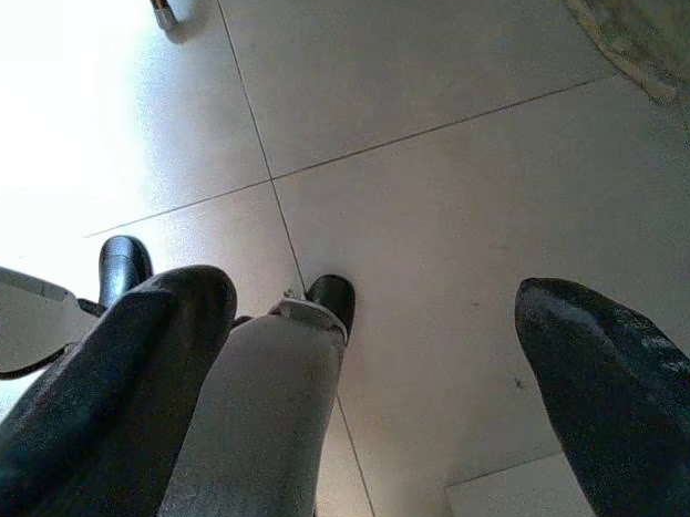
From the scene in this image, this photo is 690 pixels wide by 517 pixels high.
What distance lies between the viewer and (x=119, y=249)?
24.02 inches

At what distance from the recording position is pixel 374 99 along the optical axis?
61.5 centimetres

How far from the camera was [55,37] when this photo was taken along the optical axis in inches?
24.57

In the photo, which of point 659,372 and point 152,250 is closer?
point 659,372

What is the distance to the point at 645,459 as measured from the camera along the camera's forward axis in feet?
0.206

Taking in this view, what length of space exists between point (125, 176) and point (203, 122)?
0.133 meters

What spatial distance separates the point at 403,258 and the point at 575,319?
1.812ft

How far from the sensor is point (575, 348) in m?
0.078

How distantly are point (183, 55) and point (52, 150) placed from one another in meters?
0.227

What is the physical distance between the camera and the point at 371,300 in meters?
0.632

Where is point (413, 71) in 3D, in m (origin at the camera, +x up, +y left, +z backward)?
(0.256, -0.094, -0.612)

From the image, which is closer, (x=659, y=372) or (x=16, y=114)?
(x=659, y=372)

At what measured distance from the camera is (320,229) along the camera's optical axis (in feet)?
2.047

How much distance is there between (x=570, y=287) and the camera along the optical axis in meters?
0.086

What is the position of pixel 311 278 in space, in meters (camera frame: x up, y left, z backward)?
(-0.028, 0.046, -0.628)

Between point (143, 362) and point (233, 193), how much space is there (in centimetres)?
58.8

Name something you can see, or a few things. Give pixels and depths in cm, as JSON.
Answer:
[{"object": "tiled floor", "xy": [459, 156], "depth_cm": 62.0}]

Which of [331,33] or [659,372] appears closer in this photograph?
[659,372]
